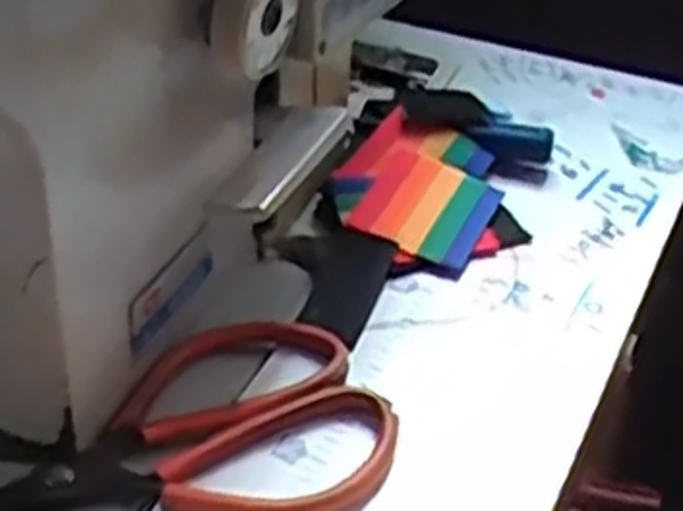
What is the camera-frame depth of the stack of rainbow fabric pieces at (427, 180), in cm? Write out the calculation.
Edges: (356, 148), (481, 237)
Actual size parallel to the image plane ≈ 6.5 cm
Size in the image = √((481 - 356)² + (237 - 148)²) = 153 px
Focal length ≈ 1220 px
Depth = focal length × actual size / size in the image = 1220 × 6.5 / 153 = 51.8 cm
